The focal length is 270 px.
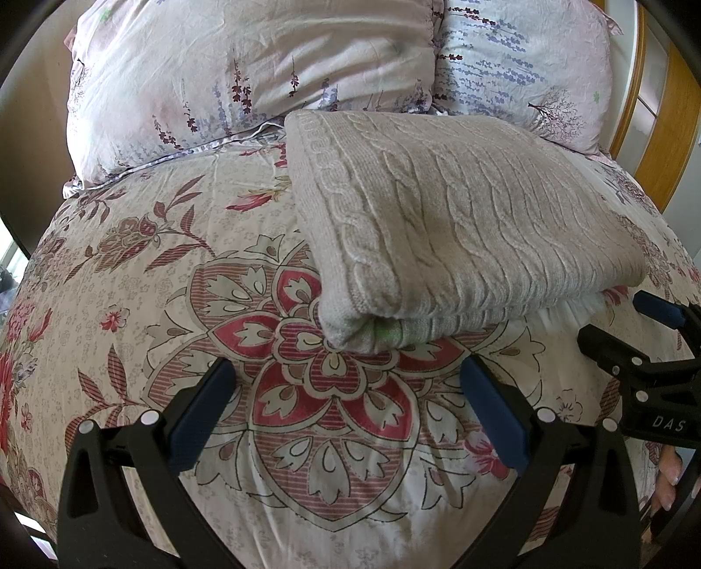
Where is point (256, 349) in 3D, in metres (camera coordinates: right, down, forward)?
(-0.043, 0.029, 0.116)

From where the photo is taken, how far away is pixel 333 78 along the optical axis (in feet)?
0.728

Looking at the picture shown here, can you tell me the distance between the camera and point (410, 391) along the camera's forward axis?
103 millimetres

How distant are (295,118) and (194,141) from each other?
15.3 centimetres

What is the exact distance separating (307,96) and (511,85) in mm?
286

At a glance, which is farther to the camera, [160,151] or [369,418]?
[160,151]

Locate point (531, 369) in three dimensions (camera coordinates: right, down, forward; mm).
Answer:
(90, 41, 106)

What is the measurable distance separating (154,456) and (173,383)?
67 millimetres

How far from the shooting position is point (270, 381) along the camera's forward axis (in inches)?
4.21

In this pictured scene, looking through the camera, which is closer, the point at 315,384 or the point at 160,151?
the point at 315,384

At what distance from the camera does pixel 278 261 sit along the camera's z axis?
149 millimetres

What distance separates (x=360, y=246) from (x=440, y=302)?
0.035 meters

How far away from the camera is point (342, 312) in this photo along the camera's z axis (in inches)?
3.26

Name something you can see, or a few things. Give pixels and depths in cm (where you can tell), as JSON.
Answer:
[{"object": "floral bedspread", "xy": [145, 280], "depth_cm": 14.2}, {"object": "folded cable-knit sweater", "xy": [460, 228]}]

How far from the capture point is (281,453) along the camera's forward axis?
88mm

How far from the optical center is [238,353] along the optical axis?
11.5 centimetres

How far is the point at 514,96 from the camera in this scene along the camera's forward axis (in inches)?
10.27
